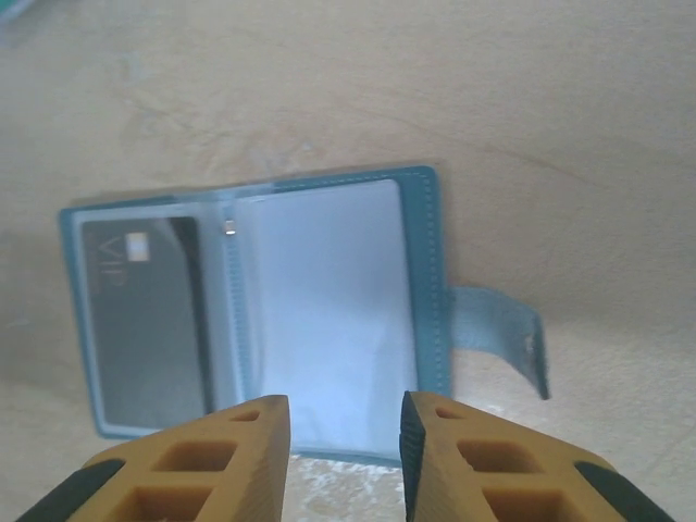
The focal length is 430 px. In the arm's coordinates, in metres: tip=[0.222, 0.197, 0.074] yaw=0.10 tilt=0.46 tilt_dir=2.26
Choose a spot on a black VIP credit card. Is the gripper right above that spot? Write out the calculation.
Black VIP credit card: pixel (146, 299)
Going straight down, the gripper lands at: (394, 340)
Error right in the image ≈ -0.100 m
Error up in the image ≈ 0.011 m
Image right, in the arm's axes = (cos(yaw), sin(yaw)) = (cos(0.10), sin(0.10)) = (0.995, 0.100)
Image up, in the arm's axes = (-sin(yaw), cos(yaw)) = (-0.100, 0.995)
Move = error right × image right + error up × image up = -0.100 × (0.995, 0.100) + 0.011 × (-0.100, 0.995) = (-0.101, 0.001) m
Target = tip + move = (0.222, 0.197) + (-0.101, 0.001) = (0.121, 0.198) m
Length of the move = √((-0.101)² + 0.001²) = 0.101 m
Lined up (within 0.02 m)? 0.101 ≥ 0.02, so no
